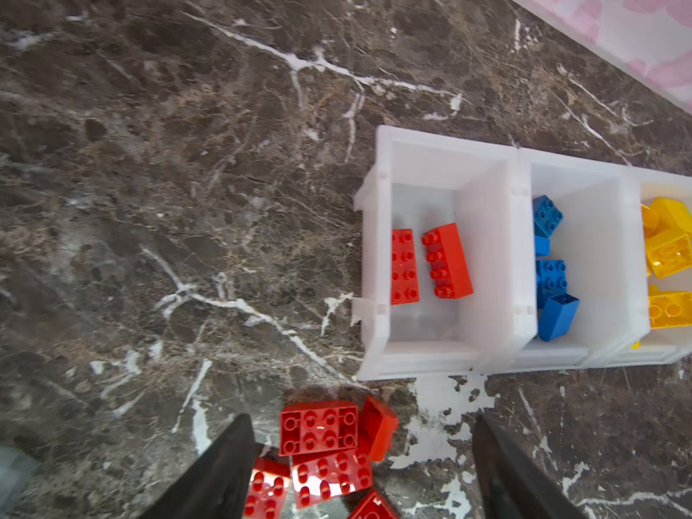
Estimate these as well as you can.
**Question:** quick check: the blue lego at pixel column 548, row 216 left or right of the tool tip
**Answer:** right

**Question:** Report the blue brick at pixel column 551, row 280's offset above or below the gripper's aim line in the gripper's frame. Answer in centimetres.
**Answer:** down by 6.5 cm

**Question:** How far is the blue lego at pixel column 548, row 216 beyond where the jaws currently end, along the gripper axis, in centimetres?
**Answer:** 23.9 cm

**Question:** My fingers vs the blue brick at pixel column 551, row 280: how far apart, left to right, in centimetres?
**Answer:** right by 19.6 cm

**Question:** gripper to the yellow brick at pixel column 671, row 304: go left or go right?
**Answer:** right

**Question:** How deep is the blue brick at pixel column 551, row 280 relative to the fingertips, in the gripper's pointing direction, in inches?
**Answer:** 7.9 in

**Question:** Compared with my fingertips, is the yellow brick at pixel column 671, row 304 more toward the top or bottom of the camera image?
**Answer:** top

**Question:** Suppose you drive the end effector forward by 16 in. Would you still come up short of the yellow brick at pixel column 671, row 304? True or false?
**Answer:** false

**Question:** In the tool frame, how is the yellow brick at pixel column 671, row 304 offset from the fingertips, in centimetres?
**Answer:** right by 31.3 cm; down by 8.1 cm; forward by 18.4 cm

